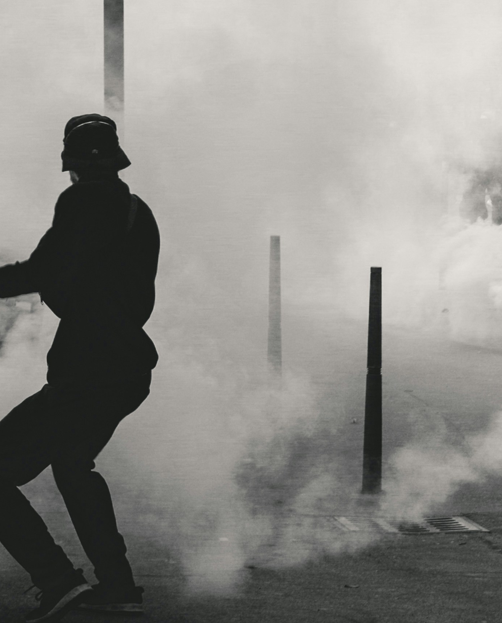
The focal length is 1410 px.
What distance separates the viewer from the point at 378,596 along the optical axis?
3988mm

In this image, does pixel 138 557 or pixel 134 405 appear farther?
pixel 138 557

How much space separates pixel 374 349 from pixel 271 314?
1828 millimetres

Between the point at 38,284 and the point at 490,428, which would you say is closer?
the point at 38,284

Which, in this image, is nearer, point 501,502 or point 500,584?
point 500,584

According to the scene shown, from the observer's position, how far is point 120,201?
144 inches

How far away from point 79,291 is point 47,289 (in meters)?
0.08

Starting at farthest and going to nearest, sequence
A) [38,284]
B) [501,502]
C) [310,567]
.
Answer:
[501,502]
[310,567]
[38,284]

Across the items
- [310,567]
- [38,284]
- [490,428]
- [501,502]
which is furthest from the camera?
[490,428]

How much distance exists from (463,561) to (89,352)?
1499 mm

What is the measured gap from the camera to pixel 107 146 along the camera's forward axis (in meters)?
3.66

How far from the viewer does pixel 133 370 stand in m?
3.63

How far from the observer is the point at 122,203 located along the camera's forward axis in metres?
3.65

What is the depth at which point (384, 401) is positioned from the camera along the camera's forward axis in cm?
725

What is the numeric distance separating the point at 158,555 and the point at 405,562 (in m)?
0.76

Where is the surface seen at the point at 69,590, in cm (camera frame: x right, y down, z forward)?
(-45, 70, 354)

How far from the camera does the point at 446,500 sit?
5.24 metres

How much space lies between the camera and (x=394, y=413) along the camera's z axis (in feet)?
22.7

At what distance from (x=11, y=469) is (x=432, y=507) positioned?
205 cm

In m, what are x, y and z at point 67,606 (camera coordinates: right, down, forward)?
(-0.46, 0.73, 3.52)

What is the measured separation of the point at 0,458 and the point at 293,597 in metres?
0.95

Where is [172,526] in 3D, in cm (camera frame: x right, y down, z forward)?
(-26, 72, 476)

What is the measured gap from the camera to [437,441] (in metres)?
6.21
